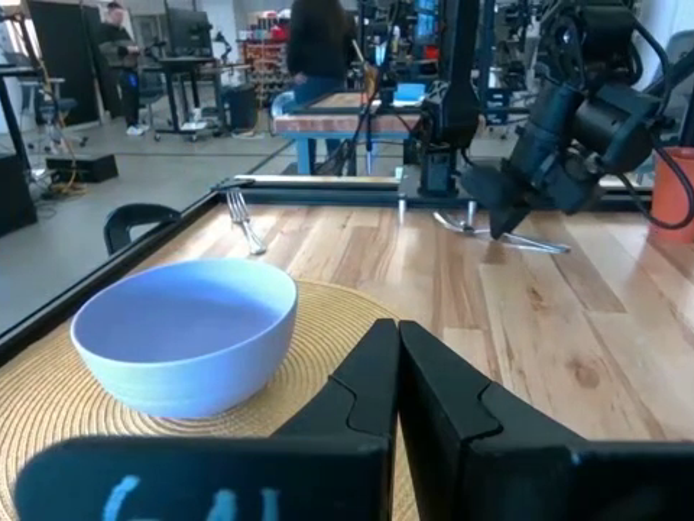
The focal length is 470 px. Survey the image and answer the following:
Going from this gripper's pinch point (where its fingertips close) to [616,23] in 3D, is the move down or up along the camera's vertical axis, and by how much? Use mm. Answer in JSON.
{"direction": "up", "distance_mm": 253}

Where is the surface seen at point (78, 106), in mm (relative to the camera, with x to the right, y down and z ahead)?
(-2702, -1553, 4791)

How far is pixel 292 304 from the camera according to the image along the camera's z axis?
1.122 ft

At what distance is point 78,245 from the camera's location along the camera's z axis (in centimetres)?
325.7

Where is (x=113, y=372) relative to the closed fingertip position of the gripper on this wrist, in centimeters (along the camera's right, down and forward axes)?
(-15.8, 5.0, 18.5)

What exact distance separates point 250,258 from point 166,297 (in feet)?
0.75

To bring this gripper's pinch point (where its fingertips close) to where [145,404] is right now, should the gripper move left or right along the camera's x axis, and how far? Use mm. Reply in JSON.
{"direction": "left", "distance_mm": 146}

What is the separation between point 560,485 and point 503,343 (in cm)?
41.2

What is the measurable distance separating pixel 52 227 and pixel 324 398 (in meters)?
4.15

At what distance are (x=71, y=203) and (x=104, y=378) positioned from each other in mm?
4410

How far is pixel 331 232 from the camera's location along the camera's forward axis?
71.1 cm

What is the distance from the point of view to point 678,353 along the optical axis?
402 mm

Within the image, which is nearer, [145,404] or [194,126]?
[145,404]

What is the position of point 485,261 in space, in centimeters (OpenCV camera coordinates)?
(17.7, 0.1, 59.5)

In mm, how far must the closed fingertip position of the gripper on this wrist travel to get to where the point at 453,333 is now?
351

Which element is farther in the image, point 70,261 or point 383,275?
point 70,261

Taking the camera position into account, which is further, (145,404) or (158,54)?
(158,54)

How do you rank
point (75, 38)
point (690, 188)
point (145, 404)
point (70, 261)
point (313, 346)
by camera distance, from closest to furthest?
point (145, 404), point (313, 346), point (690, 188), point (70, 261), point (75, 38)

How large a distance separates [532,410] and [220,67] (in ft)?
17.44

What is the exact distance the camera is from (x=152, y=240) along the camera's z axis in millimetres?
657

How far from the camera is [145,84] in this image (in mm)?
5076

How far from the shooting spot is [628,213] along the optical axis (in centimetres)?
74.3

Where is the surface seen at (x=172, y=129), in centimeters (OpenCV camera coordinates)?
(-194.6, -146.4, 530.9)

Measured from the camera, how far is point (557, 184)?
0.52 meters

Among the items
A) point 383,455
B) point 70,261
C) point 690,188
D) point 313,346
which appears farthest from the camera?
point 70,261

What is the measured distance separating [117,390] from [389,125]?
1.53 meters

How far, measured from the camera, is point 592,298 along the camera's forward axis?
1.631 ft
